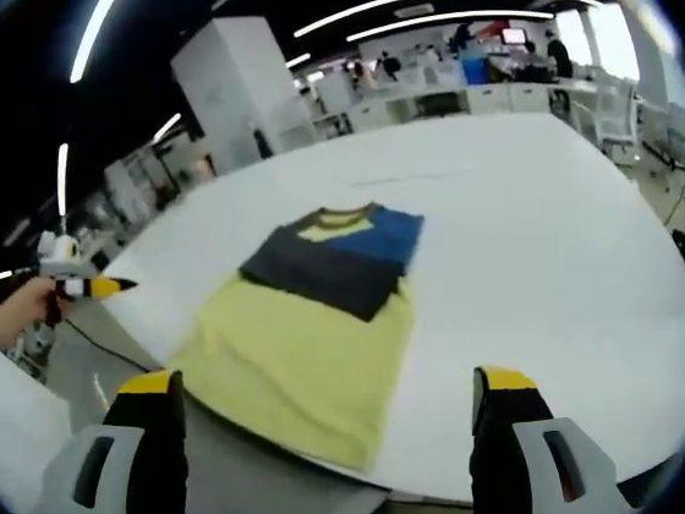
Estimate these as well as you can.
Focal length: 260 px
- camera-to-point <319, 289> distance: 37.8 cm
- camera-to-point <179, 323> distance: 43.7 cm
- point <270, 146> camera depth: 275.3 cm
